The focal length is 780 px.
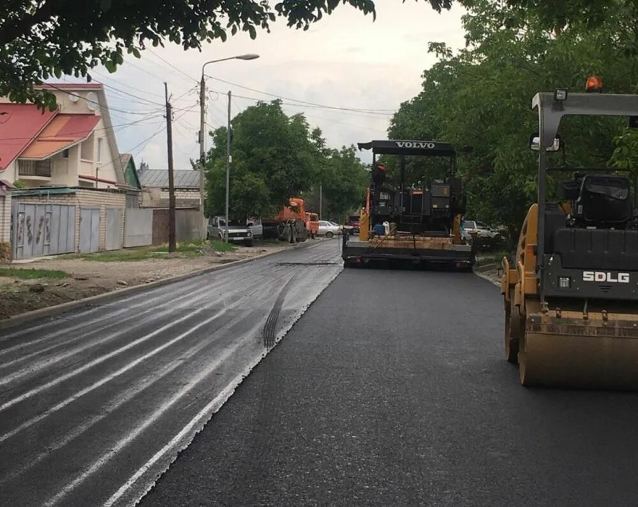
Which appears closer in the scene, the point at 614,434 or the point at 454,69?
the point at 614,434

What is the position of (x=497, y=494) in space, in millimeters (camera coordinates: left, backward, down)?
(-1037, -4543, 1402)

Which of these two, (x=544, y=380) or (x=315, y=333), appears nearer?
(x=544, y=380)

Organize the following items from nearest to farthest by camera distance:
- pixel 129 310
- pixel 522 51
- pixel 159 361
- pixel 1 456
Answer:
pixel 1 456, pixel 159 361, pixel 129 310, pixel 522 51

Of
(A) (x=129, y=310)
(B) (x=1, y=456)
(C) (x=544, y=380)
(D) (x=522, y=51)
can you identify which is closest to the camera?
(B) (x=1, y=456)

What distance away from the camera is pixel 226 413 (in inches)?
247

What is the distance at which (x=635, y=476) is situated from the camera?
4.88 meters

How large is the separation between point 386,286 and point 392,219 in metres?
6.22

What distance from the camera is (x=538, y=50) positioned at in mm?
16109

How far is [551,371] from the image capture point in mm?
6945

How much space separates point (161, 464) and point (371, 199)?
62.7ft

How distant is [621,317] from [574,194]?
141cm

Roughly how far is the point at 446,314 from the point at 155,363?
5922mm

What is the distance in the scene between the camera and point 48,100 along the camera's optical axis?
12.1 meters

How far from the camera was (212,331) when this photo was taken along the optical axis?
35.4 feet

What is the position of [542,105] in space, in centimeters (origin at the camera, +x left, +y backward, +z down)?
(-203, -710, -135)

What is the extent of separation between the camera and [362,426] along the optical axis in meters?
5.93

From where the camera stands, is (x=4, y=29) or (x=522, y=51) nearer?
(x=4, y=29)

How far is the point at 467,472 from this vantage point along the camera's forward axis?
491cm

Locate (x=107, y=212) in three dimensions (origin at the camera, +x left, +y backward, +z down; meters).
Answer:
(8.46, -31.27, -1.63)

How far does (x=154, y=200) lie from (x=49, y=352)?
56.9 m

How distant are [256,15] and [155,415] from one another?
581 centimetres

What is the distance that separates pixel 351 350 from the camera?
924 centimetres
